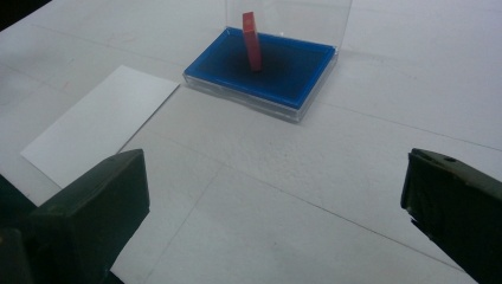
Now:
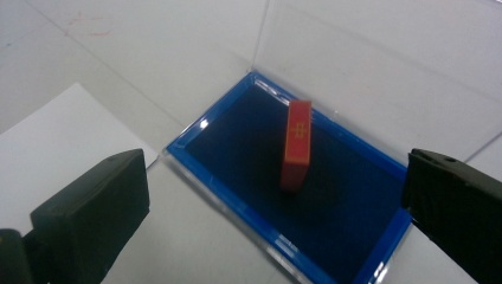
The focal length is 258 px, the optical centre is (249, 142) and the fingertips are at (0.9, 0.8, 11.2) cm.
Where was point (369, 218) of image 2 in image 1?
[303, 70]
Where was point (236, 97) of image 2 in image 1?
[219, 42]
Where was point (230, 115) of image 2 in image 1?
[218, 51]
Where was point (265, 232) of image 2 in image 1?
[247, 88]
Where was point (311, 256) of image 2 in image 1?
[274, 92]
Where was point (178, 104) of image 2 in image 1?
[186, 59]
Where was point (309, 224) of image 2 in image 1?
[271, 80]
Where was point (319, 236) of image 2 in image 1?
[277, 84]
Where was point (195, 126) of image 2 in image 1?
[199, 58]
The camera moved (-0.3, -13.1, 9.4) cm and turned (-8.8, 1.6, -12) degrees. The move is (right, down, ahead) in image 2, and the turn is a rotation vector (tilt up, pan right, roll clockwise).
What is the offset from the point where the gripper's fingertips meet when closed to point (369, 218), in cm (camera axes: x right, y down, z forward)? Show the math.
Match in image 1: (303, 70)
Lens distortion: small
With the camera's turn undone = (303, 70) rotated by (8.8, -1.6, 12) degrees = (317, 39)
Disparity in y = 39 - 218 = -179 px
Pixels from centre = 39 - 142 = -103 px
Depth = (focal length × move down - pixels from centre × move ahead) / disparity = (258 × (-13.1) - (-103) × 9.4) / (-179) = (-3379.8 - (-968.2)) / (-179) = -2411.6 / (-179) = 13.5 cm
Right of the camera = (x - centre x) × depth / focal length = (369 - 249) × 13.5 / 258 = 6.3 cm
Down from the camera = (y - centre y) × depth / focal length = (218 - 142) × 13.5 / 258 = 4.0 cm
Offset = (right, down, depth) - fingertips = (6.3, 4.0, 13.5) - (0.9, 0.8, 11.2) = (5.4, 3.2, 2.3) cm
If I closed now, would that point be between the fingertips? no
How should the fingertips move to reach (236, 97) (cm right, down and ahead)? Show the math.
Match in image 1: (219, 42)
Lens distortion: small
With the camera's turn undone = (219, 42) rotated by (8.8, -1.6, 12) degrees = (237, -12)
Disparity in y = -12 - 97 = -109 px
Pixels from centre = -12 - 142 = -154 px
Depth = (focal length × move down - pixels from centre × move ahead) / disparity = (258 × (-13.1) - (-154) × 9.4) / (-109) = (-3379.8 - (-1447.6)) / (-109) = -1932.2 / (-109) = 17.7 cm
Right of the camera = (x - centre x) × depth / focal length = (236 - 249) × 17.7 / 258 = -0.9 cm
Down from the camera = (y - centre y) × depth / focal length = (97 - 142) × 17.7 / 258 = -3.1 cm
Offset = (right, down, depth) - fingertips = (-0.9, -3.1, 17.7) - (0.9, 0.8, 11.2) = (-1.8, -3.9, 6.5) cm
If I closed now, would that point be between the fingertips? no
